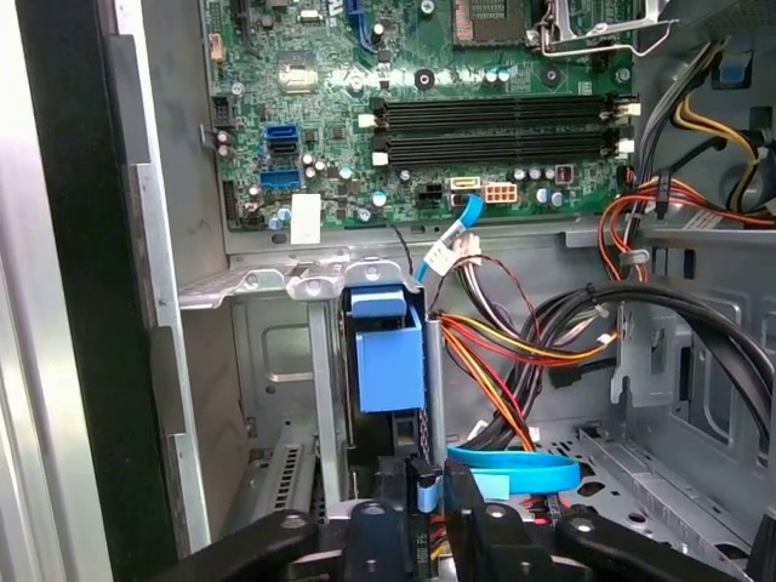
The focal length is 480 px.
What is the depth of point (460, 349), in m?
0.259
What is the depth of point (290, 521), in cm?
10.4
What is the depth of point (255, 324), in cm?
30.1
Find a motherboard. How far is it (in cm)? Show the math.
Location: (394, 109)
Edge pixels: (212, 115), (631, 115)
Apparent size = 631 - 212 = 419 px
True size ≈ 23.7 cm
Depth = focal length × true size / apparent size = 480 × 23.7 / 419 = 27.2 cm
